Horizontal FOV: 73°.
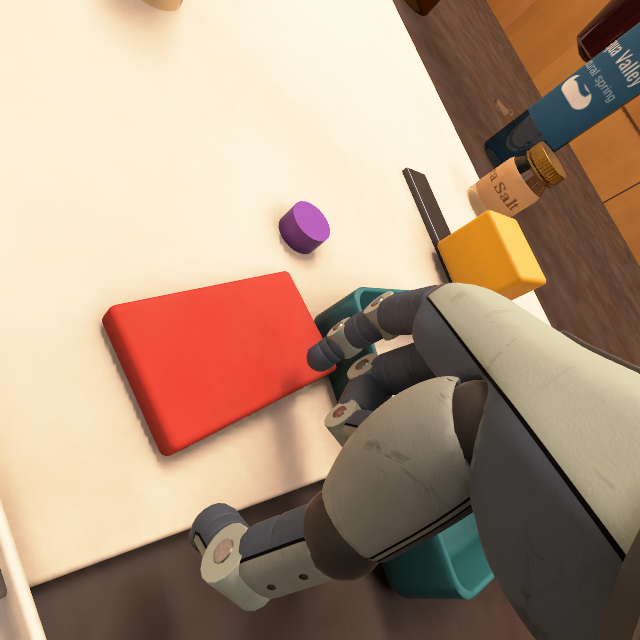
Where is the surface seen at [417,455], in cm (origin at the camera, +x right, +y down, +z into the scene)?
(1.7, 2.4, 7.7)

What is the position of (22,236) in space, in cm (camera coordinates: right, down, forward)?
(-10.3, -2.9, 15.0)

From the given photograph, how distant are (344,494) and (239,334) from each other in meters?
0.107

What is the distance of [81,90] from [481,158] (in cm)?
53.4

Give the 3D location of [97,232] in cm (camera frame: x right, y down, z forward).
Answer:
(-8.7, -3.4, 16.9)

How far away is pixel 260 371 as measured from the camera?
0.179m

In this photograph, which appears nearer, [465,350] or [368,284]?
[465,350]

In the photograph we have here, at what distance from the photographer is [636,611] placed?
1.72 inches

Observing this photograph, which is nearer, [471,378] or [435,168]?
[471,378]

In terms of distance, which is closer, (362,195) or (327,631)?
(327,631)

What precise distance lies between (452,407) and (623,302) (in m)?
0.909

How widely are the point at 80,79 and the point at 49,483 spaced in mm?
173

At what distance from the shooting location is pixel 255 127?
0.268 m

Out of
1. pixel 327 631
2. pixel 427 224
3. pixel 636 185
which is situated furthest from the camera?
pixel 636 185

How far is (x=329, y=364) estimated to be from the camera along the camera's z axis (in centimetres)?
17.3

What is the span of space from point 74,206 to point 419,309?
138mm

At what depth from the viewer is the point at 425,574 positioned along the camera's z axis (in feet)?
0.586

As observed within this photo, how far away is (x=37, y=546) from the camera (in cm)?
11.8

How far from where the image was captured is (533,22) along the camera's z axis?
2.047 meters

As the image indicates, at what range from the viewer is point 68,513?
0.126m

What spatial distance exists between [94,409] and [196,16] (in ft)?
0.856

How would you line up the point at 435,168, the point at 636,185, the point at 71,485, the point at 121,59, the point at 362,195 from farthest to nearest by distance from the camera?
the point at 636,185, the point at 435,168, the point at 362,195, the point at 121,59, the point at 71,485

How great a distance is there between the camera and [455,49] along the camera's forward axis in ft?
2.589
